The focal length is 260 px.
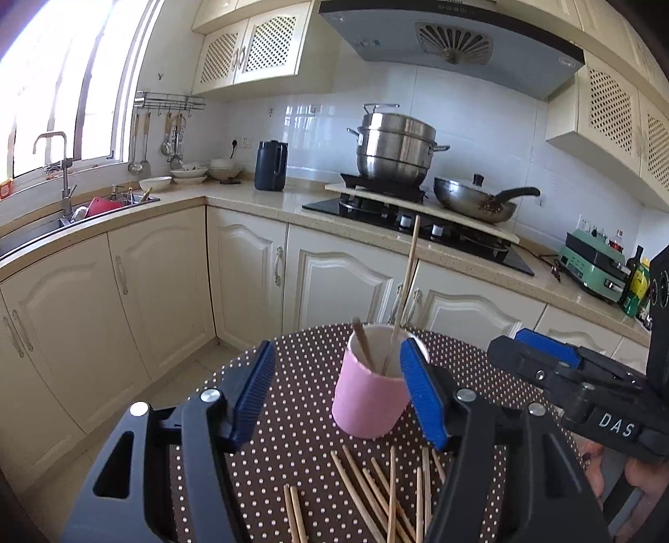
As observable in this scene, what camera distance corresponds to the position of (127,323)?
2.240 feet

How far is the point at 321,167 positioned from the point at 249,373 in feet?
4.453

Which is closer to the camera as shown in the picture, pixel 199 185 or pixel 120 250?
pixel 120 250

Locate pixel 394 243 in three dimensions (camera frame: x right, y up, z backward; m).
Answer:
(0.155, 0.095, -0.670)

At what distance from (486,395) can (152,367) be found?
1.146 m

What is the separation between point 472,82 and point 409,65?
1.019 feet

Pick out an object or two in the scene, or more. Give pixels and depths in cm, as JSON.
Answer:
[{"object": "kettle", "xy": [271, 165], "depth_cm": 102.7}, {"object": "tablecloth", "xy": [301, 418], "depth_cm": 26.8}, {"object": "pink cup", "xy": [370, 399], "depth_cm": 22.1}]

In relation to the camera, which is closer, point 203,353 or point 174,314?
point 174,314

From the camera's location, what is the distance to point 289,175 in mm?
1369

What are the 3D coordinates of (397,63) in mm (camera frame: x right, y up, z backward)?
(299, 1050, -896)

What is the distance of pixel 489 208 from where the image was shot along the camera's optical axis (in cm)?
66.4

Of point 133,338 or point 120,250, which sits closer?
point 120,250

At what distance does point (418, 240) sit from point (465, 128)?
0.712 m

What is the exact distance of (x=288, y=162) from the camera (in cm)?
135.4

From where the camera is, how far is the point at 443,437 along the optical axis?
63 millimetres

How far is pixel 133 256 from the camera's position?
660 mm

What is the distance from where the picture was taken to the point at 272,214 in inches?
31.23

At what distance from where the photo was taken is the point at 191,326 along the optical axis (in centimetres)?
102.4
